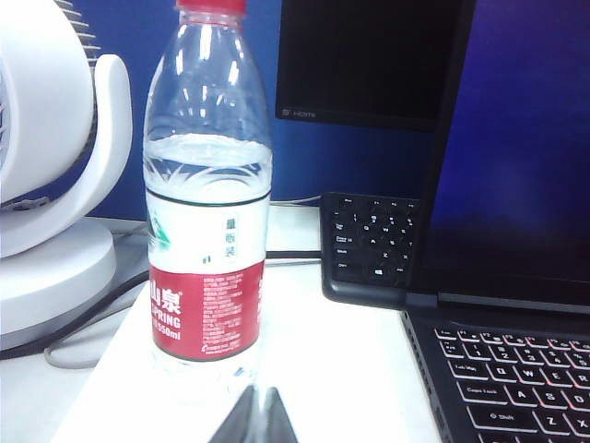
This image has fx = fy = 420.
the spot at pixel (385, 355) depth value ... 11.5 inches
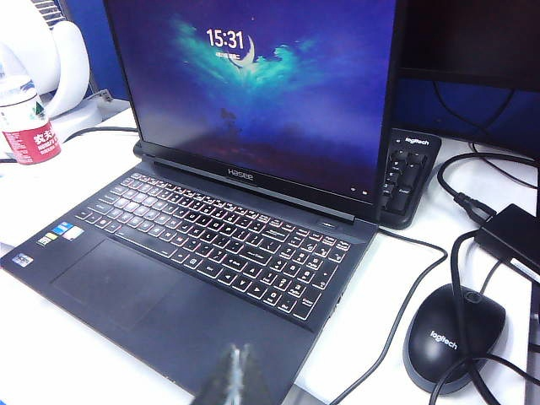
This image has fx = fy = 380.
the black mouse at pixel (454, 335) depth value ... 11.5 inches
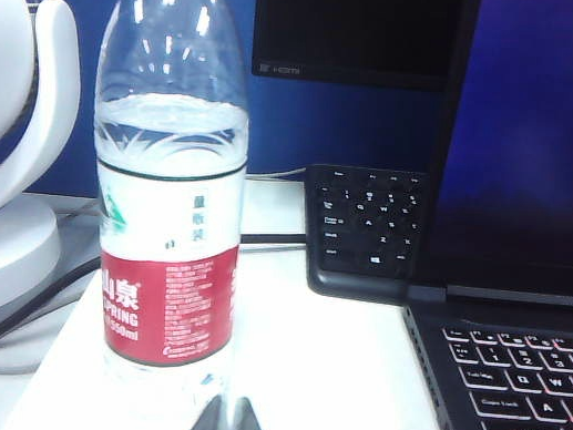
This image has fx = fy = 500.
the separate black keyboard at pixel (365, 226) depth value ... 15.5 inches
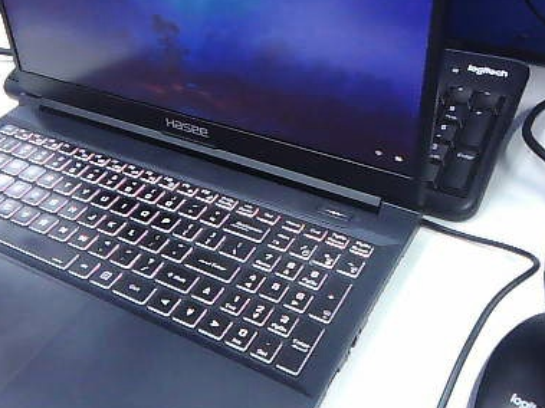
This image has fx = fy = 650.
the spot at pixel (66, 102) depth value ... 21.2 inches
